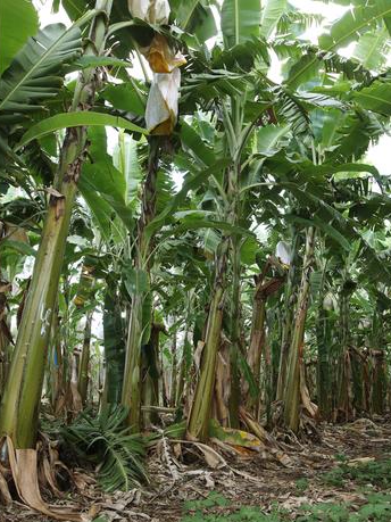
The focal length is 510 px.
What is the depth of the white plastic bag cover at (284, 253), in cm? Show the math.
Opposite edges: (283, 241), (283, 264)
Actual size ≈ 28.3 cm
Apparent size = 264 − 241 = 23 px
Depth = focal length × actual size ÷ apparent size = 510 × 28.3 ÷ 23 = 627.5 cm
